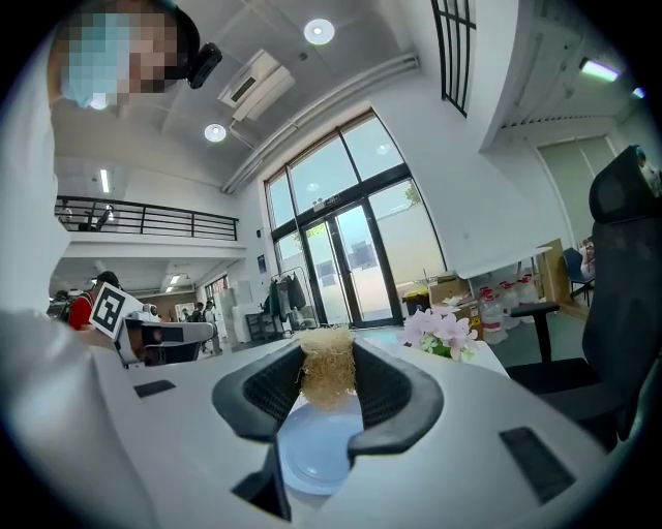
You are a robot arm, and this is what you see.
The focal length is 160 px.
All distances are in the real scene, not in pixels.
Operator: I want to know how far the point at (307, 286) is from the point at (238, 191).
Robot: 3.95 m
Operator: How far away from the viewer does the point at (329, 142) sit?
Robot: 3.21 m
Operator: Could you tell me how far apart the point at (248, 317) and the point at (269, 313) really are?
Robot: 0.70 m
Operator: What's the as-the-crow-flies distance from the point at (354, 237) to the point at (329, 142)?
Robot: 2.47 m
